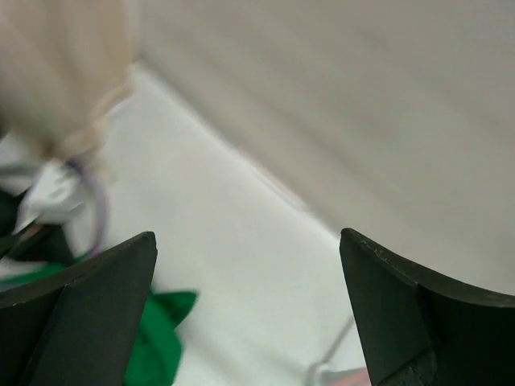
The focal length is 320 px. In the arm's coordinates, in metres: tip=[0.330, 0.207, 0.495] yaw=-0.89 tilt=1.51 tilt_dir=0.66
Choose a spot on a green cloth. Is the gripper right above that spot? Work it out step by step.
Green cloth: at (153, 366)
Where the gripper would land: (170, 369)
Error right in the image ≈ -0.026 m
Error up in the image ≈ 0.002 m
Image right, in the arm's axes = (cos(yaw), sin(yaw)) = (cos(-0.89), sin(-0.89)) = (0.629, -0.777)
Image up, in the arm's axes = (-sin(yaw), cos(yaw)) = (0.777, 0.629)
Move = error right × image right + error up × image up = -0.026 × (0.629, -0.777) + 0.002 × (0.777, 0.629) = (-0.015, 0.021) m
Goal = tip + move = (0.330, 0.207) + (-0.015, 0.021) = (0.315, 0.228) m
Distance to move = √((-0.015)² + 0.021²) = 0.026 m
Lined up (within 0.02 m)? 0.026 ≥ 0.02, so no
